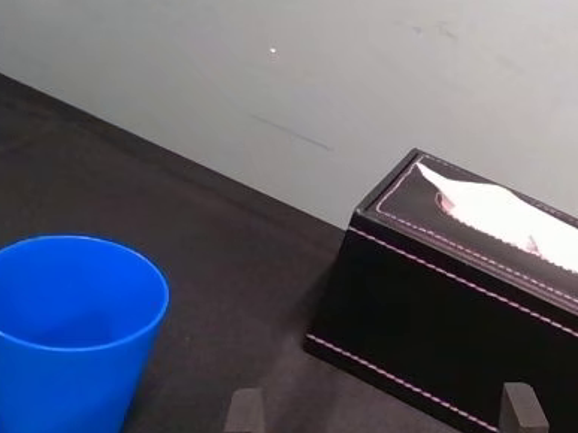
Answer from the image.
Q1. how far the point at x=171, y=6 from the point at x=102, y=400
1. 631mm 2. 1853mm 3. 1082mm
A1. 1. 631mm

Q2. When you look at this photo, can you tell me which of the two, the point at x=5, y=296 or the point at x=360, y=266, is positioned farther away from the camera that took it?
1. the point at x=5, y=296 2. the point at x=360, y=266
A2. 2. the point at x=360, y=266

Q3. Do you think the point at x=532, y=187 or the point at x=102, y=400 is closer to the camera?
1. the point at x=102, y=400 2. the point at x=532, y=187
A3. 1. the point at x=102, y=400

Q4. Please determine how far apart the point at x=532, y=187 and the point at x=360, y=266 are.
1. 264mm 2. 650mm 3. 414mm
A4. 3. 414mm

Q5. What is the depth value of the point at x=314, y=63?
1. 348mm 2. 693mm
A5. 2. 693mm

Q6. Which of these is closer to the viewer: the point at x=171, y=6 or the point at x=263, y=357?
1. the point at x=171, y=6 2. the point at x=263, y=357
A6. 2. the point at x=263, y=357

